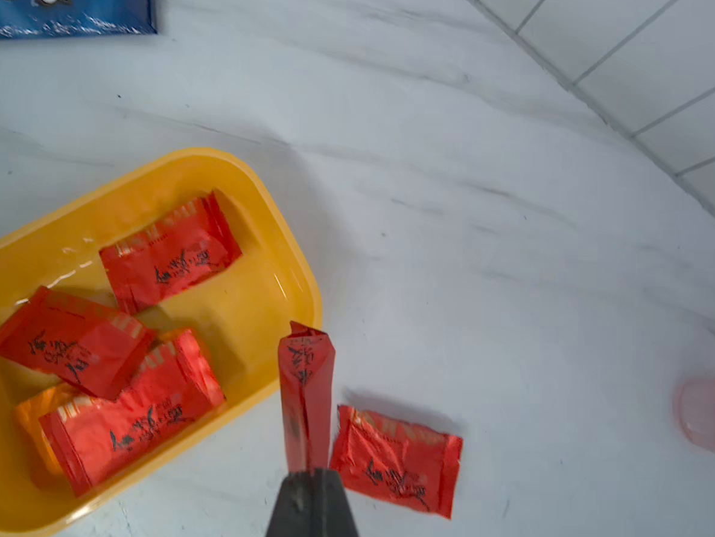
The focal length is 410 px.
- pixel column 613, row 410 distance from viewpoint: 0.376 meters.
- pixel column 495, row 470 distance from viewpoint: 0.343 meters.
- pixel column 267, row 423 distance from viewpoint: 0.308 meters.
